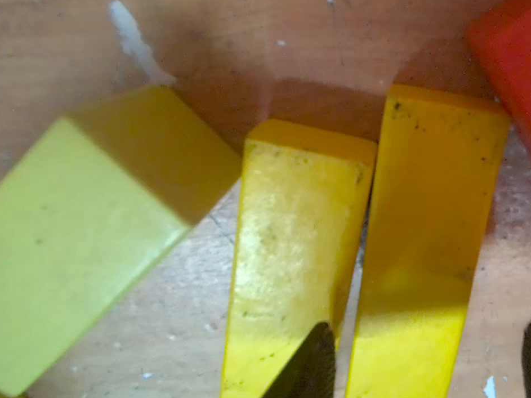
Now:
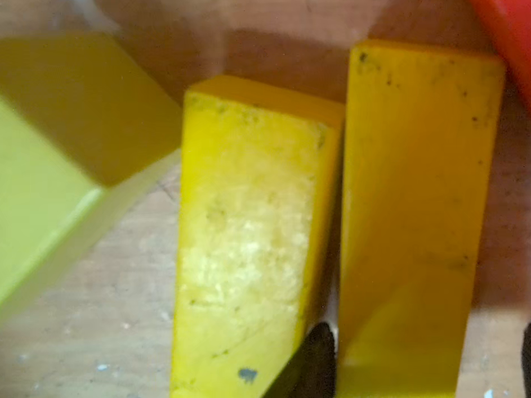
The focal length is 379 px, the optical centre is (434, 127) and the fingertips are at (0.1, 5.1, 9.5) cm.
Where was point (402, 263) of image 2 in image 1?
[420, 274]
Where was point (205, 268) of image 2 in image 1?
[257, 285]
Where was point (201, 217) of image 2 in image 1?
[255, 242]
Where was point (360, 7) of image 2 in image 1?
[385, 61]
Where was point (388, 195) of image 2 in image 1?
[412, 218]
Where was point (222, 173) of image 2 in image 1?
[275, 205]
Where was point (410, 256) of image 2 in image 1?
[424, 267]
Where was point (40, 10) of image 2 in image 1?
[105, 65]
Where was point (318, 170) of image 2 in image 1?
[355, 200]
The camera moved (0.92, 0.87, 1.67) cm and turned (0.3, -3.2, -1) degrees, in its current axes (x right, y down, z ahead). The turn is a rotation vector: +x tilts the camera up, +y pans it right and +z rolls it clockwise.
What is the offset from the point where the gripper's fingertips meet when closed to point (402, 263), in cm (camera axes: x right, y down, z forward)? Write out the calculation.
Match in image 1: (420, 274)
Lens distortion: small
Without the rotation = (420, 274) rotated by (-0.3, 3.2, 1) degrees = (439, 276)
Parallax in x = 439 − 402 = 37 px
Pixels from centre = 439 − 434 = 5 px
Depth = (focal length × move right − pixels from centre × move ahead) / parallax = (379 × 0.92 − 5 × 1.67) / 37 = (348.68 − 8.35) / 37 = 340.33 / 37 = 9.2 cm
Right of the camera ≈ -0.8 cm
Down from the camera ≈ 3.1 cm
Offset = (right, down, depth) − fingertips = (-0.8, 3.1, 9.2) − (0.1, 5.1, 9.5) = (-0.9, -2.0, -0.3) cm
Between the fingers? no
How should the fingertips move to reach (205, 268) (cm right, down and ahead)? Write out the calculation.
Match in image 1: (257, 285)
Lens distortion: small
Without the rotation = (257, 285) rotated by (-0.3, 3.2, 1) degrees = (279, 281)
Parallax in x = 279 − 205 = 74 px
Pixels from centre = 279 − 434 = -155 px
Depth = (focal length × move right − pixels from centre × move ahead) / parallax = (379 × 0.92 − (-155) × 1.67) / 74 = (348.68 − (-258.85)) / 74 = 607.53 / 74 = 8.2 cm
Right of the camera ≈ -5.0 cm
Down from the camera ≈ 2.9 cm
Offset = (right, down, depth) − fingertips = (-5.0, 2.9, 8.2) − (0.1, 5.1, 9.5) = (-5.1, -2.2, -1.3) cm
Between the fingers? no
